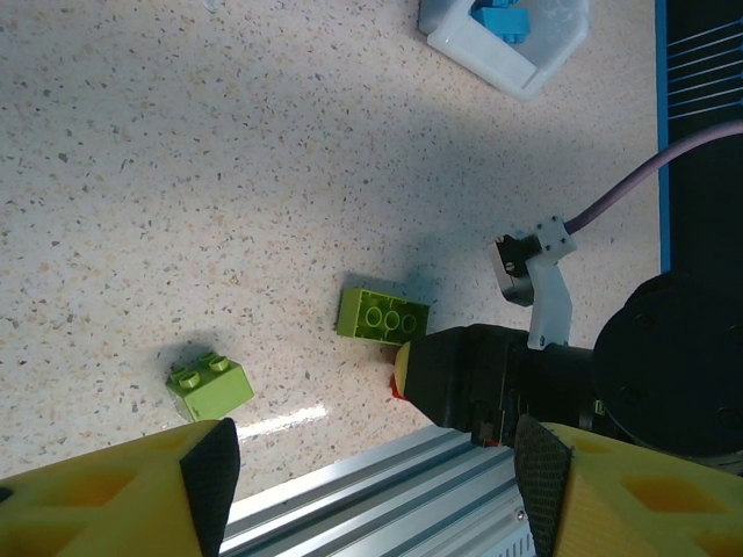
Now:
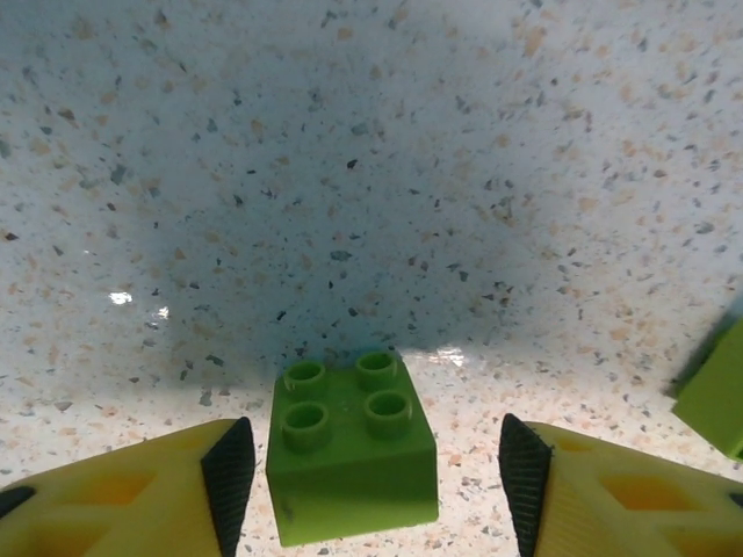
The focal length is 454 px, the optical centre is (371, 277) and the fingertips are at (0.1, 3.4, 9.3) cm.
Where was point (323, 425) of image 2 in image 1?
[197, 374]
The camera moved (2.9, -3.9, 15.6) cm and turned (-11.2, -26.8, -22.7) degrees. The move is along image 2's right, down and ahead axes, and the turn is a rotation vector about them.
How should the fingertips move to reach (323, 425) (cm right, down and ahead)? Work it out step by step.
In image 1: (197, 374)
Lens distortion: small
Without the rotation = (197, 374) rotated by (11.2, 26.8, 22.7) degrees = (409, 253)
Disparity in y = 253 − 425 = -172 px
Pixels from centre = 253 − 277 = -24 px
Depth = (focal length × move down − pixels from centre × move ahead) ÷ disparity = (454 × (-3.9) − (-24) × 15.6) ÷ (-172) = (-1770.6 − (-374.4)) ÷ (-172) = -1396.2 ÷ (-172) = 8.1 cm
Right of the camera = (x − centre x) × depth ÷ focal length = (323 − 371) × 8.1 ÷ 454 = -0.9 cm
Down from the camera = (y − centre y) × depth ÷ focal length = (425 − 277) × 8.1 ÷ 454 = 2.6 cm
Offset = (right, down, depth) − fingertips = (-0.9, 2.6, 8.1) − (0.1, 3.4, 9.3) = (-1.0, -0.8, -1.2) cm
Would the fingertips close on that exact spot? maybe
